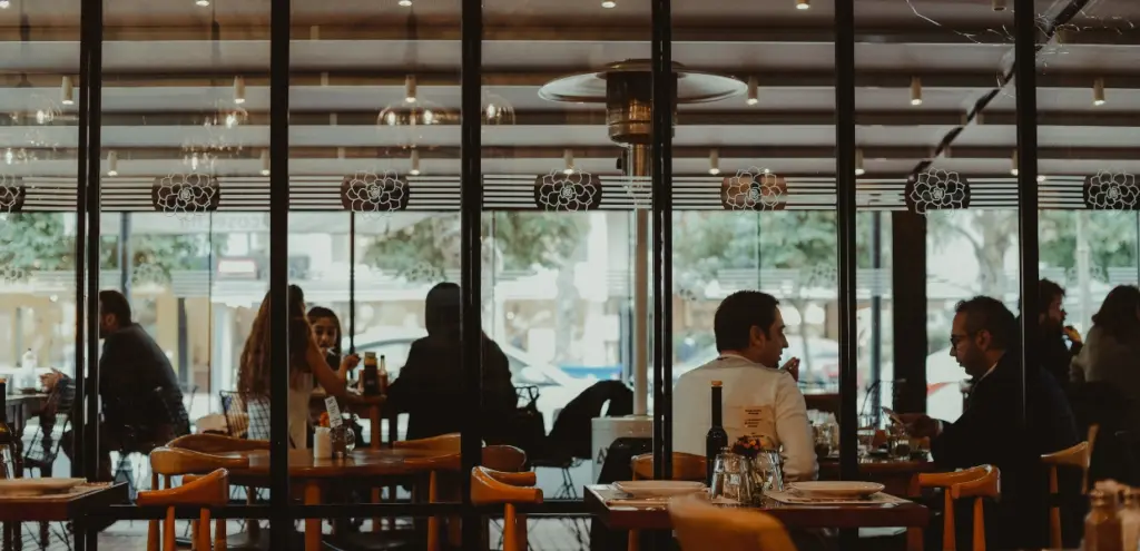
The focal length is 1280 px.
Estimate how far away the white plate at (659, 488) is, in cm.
414.1
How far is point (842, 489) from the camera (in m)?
4.082
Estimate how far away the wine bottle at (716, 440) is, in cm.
421.1
